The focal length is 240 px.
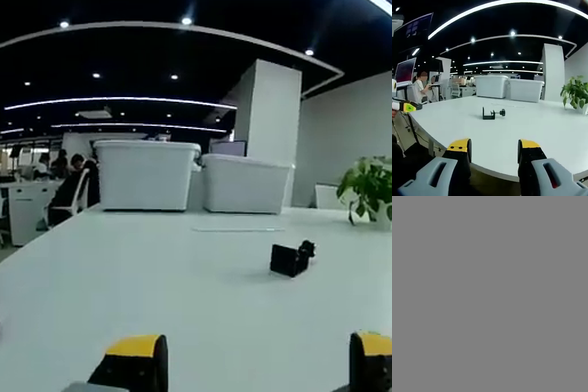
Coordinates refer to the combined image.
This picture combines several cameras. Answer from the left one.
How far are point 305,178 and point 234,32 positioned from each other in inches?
111.88

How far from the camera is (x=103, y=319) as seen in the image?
0.240 metres

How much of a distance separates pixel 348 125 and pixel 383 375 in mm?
3828

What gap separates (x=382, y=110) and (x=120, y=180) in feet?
10.370

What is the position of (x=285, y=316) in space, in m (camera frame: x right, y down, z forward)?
(0.102, 0.145, 0.251)

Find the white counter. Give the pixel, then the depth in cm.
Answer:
(172,318), 25.3 cm

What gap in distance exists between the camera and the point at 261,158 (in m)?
3.092

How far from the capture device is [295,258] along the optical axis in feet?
1.192

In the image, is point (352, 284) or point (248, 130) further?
point (248, 130)

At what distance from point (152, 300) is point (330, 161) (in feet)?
12.614

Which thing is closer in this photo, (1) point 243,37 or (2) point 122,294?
(2) point 122,294

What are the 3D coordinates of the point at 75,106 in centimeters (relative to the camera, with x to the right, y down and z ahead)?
(-303.1, -214.9, 507.7)

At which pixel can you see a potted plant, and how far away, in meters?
[378, 190], 0.782 meters

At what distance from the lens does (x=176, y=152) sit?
937 millimetres

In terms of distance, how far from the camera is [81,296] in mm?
284

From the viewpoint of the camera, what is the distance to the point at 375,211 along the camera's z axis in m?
0.832

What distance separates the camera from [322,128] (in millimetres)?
3661

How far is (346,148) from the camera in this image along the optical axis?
301.7 centimetres

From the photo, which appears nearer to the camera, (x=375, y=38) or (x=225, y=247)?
(x=225, y=247)
